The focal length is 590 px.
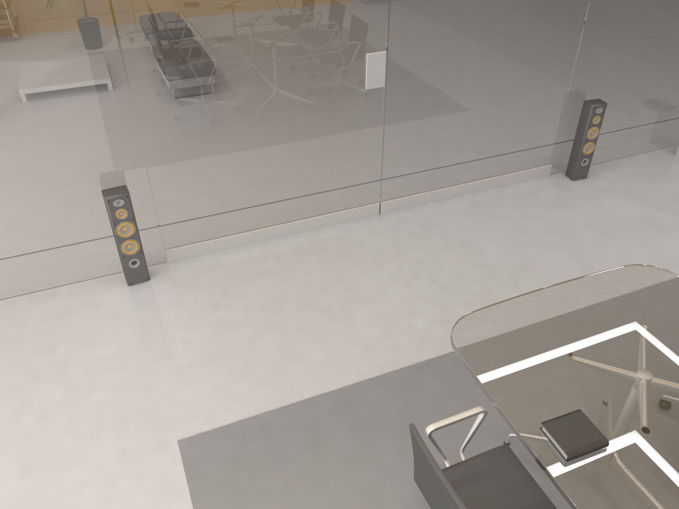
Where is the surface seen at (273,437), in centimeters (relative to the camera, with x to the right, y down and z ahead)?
(-34, 95, 305)

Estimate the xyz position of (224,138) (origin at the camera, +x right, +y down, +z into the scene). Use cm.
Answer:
(-77, -77, 392)

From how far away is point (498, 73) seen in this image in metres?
4.50

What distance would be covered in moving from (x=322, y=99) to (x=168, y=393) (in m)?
2.16

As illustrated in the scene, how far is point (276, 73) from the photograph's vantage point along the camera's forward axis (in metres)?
3.81

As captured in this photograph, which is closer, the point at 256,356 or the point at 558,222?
the point at 256,356

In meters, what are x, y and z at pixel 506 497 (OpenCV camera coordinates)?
(0.66, 0.96, 2.32)

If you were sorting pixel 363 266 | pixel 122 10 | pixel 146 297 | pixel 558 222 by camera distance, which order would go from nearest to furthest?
pixel 122 10
pixel 146 297
pixel 363 266
pixel 558 222

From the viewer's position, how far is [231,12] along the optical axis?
3494 mm

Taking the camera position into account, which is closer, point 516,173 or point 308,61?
point 308,61

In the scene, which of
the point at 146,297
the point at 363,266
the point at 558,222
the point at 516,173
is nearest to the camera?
the point at 146,297

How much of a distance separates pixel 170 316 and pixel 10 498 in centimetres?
136

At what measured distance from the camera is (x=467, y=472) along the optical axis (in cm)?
240

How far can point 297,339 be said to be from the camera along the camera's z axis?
3.64 meters

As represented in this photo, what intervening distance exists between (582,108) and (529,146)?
53 centimetres

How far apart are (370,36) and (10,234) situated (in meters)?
2.65

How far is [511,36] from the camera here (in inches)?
172

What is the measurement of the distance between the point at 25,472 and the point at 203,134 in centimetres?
219

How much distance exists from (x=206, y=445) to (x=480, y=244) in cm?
251

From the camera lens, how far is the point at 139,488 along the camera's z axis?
9.25 feet

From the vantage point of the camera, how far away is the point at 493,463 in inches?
95.9

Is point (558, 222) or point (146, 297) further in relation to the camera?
point (558, 222)

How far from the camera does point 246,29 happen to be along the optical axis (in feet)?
11.8
